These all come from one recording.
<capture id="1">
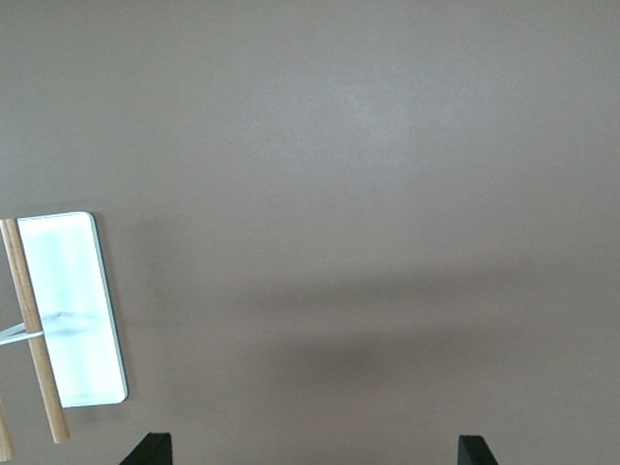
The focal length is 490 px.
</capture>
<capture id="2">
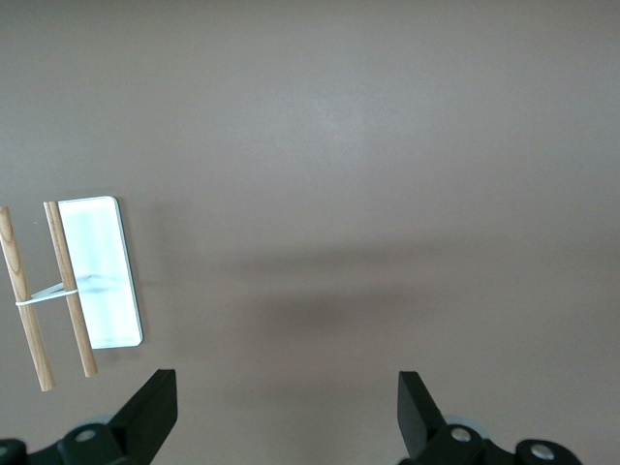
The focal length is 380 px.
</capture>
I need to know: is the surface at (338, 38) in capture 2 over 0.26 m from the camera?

Yes

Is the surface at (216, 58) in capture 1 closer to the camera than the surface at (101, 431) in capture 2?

No

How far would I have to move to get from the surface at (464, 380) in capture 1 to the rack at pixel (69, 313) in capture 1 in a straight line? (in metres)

0.489

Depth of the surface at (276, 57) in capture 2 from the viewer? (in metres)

0.516

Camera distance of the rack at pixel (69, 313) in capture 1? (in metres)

0.611

